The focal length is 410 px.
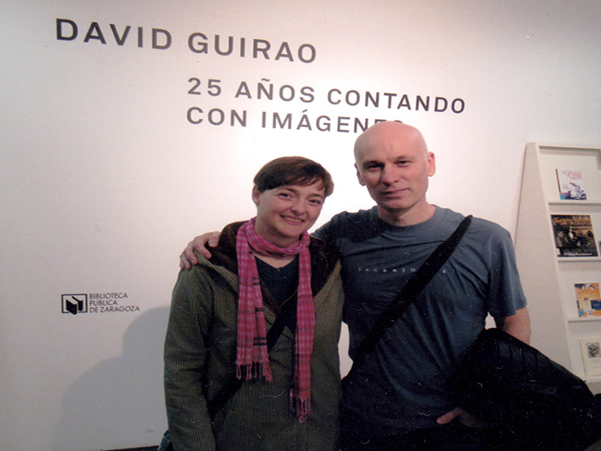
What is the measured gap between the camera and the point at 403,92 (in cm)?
230

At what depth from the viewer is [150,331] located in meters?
2.40

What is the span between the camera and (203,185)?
2.26 meters

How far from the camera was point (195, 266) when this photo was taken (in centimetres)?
134

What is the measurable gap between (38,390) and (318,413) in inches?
71.3

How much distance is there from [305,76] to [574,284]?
81.4 inches

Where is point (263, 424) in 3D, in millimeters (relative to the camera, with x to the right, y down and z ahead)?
(-114, 636, 1330)

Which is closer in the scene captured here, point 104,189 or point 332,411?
point 332,411

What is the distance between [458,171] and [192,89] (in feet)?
5.23

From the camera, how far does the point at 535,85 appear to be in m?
2.47

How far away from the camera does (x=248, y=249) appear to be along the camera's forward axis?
52.4 inches

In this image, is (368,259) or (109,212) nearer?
(368,259)

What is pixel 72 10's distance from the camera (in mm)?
2171

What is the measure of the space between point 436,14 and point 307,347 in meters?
2.05

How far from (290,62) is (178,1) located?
2.10 ft

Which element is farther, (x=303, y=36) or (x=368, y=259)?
(x=303, y=36)

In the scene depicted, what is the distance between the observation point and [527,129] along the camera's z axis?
2.50m

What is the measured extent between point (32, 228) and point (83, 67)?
88 cm

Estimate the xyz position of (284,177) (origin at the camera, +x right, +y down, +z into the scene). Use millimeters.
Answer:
(-48, -150, 1300)

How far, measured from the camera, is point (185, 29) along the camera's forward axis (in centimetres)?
220

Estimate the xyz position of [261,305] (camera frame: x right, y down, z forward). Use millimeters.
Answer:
(-119, 246, 1290)
